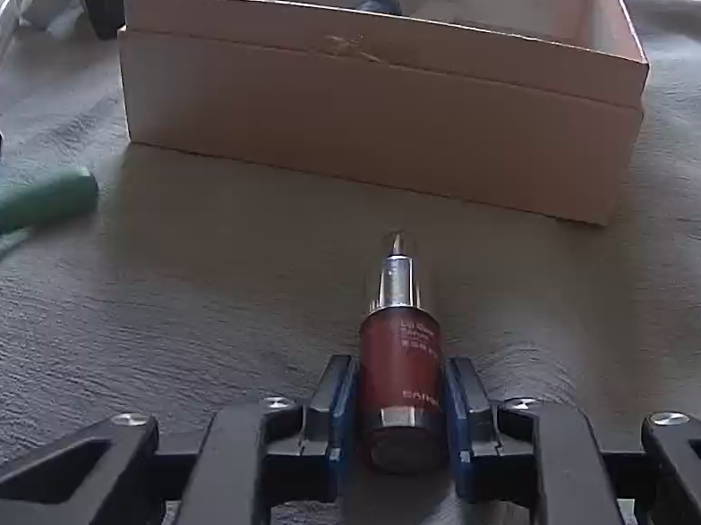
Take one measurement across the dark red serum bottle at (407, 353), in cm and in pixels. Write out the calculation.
Real size ≈ 1.7 cm
Endpoints: (360, 355), (441, 353)
Apparent size = √((441 - 360)² + (355 - 353)²) = 81 px
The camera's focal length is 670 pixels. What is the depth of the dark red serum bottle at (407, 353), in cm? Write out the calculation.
Distance from the camera = focal length · real size / apparent size = 670 · 1.7 / 81 = 14.1 cm
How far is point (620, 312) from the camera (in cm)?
21.2
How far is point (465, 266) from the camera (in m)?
0.222
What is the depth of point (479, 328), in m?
0.197
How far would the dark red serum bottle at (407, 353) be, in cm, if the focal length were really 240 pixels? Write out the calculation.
Distance from the camera = focal length · real size / apparent size = 240 · 1.7 / 81 = 5.0 cm
